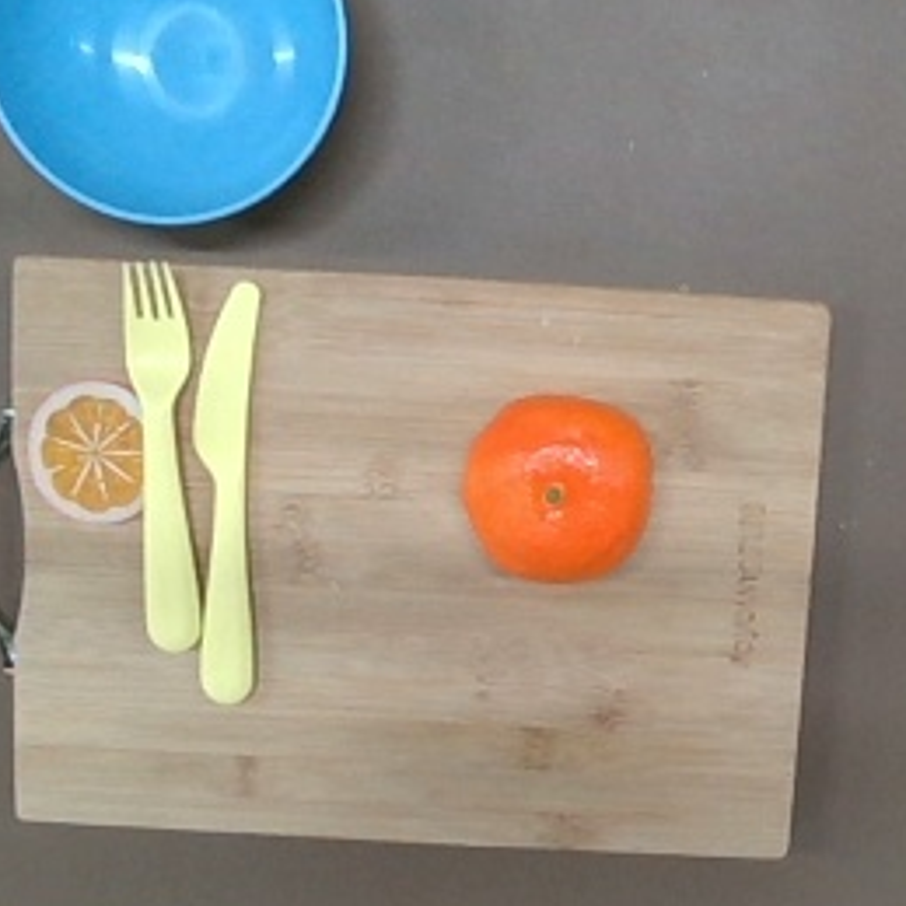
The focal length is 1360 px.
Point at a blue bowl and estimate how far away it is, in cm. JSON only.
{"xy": [159, 1], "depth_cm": 52.6}
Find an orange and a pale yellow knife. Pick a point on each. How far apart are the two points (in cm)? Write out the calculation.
Orange: at (561, 459), depth ≈ 50.4 cm
Pale yellow knife: at (229, 369), depth ≈ 54.4 cm
Offset in the image plane ≈ 14.1 cm
Depth offset = 54.4 - 50.4 = 4.0 cm
Total distance = √(offset in the image plane² + depth offset²) = √(14.1² + 4.0²) = 14.7 cm
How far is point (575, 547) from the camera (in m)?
0.51
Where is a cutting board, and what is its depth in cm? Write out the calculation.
Position in the image: (446, 701)
Opposite edges: (27, 536), (809, 584)
Apparent size = √((809 - 27)² + (584 - 536)²) = 783 px
True size ≈ 32.3 cm
Distance = focal length · true size / apparent size = 1360 · 32.3 / 783 = 56.1 cm
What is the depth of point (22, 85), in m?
0.50
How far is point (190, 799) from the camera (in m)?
0.57
